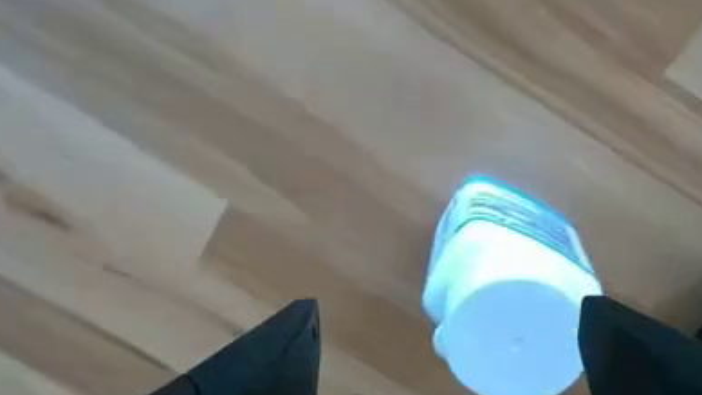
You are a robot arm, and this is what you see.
Who's closer to the camera, the large white bottle seen at <506, 296> or the spot at <444, 193>? Format: JSON
Answer:
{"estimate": "large white bottle seen at <506, 296>"}
depth of the spot at <123, 0>
Use centimeters. No need to be exact. Format: JSON
Answer:
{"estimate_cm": 23}
Find the depth of the spot at <363, 291>. Use centimeters. No need to be exact. Format: JSON
Answer:
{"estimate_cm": 25}
